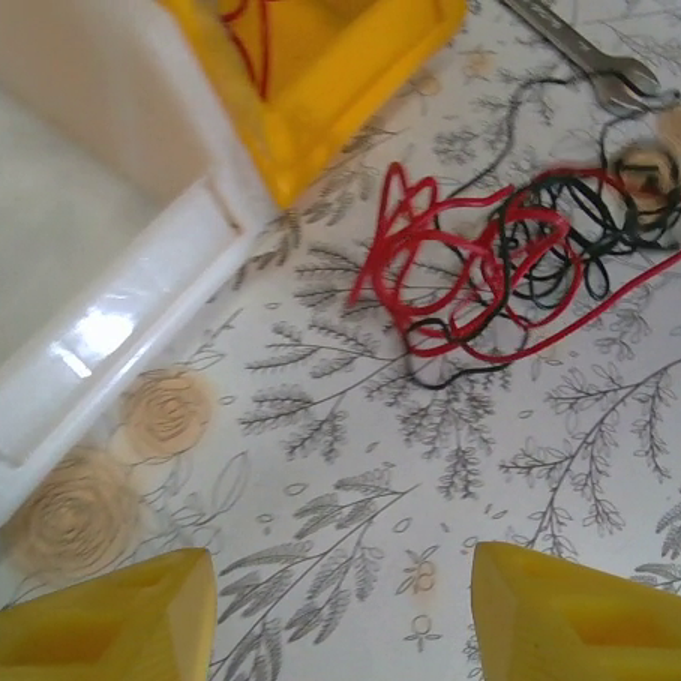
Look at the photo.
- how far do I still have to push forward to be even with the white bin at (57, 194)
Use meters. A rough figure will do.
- 0.14 metres
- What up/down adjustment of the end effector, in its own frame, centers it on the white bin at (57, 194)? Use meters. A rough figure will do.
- up 0.04 metres
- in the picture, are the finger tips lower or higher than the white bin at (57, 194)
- lower
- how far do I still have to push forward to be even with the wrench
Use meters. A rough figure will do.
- 0.22 metres
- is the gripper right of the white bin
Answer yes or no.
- yes
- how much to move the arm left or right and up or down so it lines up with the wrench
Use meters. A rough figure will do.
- right 0.13 metres / up 0.07 metres
